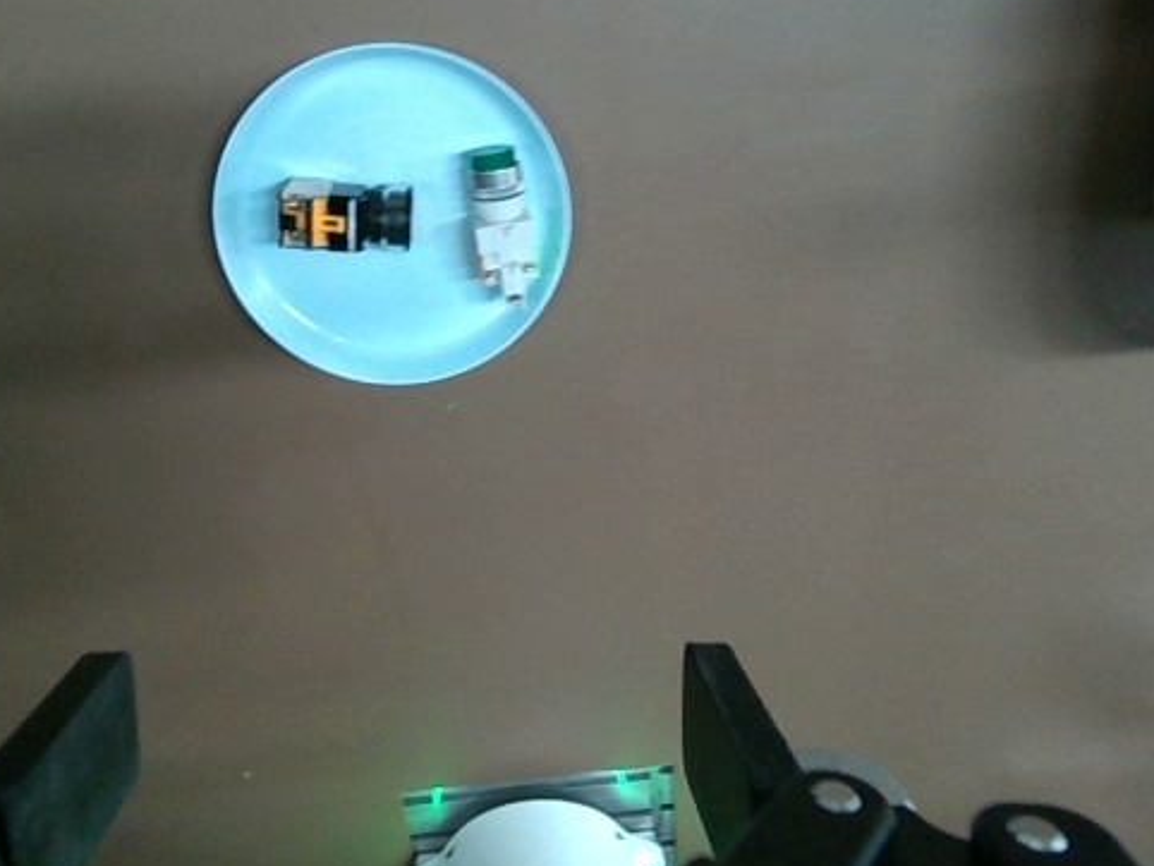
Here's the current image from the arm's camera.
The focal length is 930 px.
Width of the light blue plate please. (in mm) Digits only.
188
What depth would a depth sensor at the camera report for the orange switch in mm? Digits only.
463
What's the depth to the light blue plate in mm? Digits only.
522
